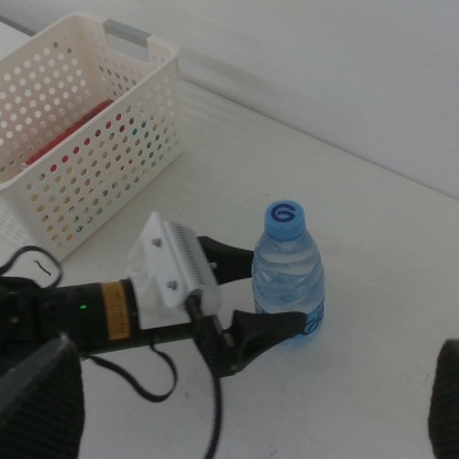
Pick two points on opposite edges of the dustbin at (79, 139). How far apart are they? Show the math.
Real size ≈ 21.3 cm
Opposite edges: (5, 57), (131, 197)
Apparent size = sqrt((131 - 5)^2 + (197 - 57)^2) = 188 px
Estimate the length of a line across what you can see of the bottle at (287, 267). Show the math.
Real size ≈ 6.0 cm
Opposite edges: (251, 267), (323, 267)
Apparent size = 323 - 251 = 72 px
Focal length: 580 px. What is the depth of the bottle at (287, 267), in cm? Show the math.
Depth = focal length * real size / apparent size = 580 * 6.0 / 72 = 48.3 cm
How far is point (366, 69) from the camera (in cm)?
62.3
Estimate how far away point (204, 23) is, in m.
0.741
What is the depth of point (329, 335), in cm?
55.6
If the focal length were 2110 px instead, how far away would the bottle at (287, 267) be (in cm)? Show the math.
Depth = focal length * real size / apparent size = 2110 * 6.0 / 72 = 175.8 cm
